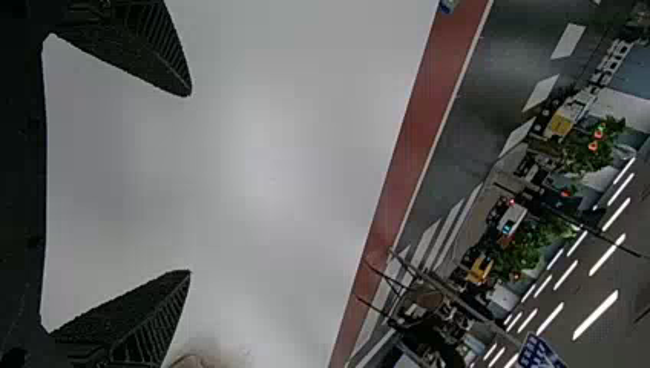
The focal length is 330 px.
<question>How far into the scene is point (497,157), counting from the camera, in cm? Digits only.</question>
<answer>612.3</answer>
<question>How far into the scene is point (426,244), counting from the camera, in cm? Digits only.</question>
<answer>517.5</answer>
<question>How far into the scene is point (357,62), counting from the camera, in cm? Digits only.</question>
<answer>37.5</answer>
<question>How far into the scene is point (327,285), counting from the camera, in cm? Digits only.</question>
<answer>64.8</answer>
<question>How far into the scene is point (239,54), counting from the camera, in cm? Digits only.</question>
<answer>25.9</answer>
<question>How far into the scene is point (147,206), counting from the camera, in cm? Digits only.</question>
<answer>26.5</answer>
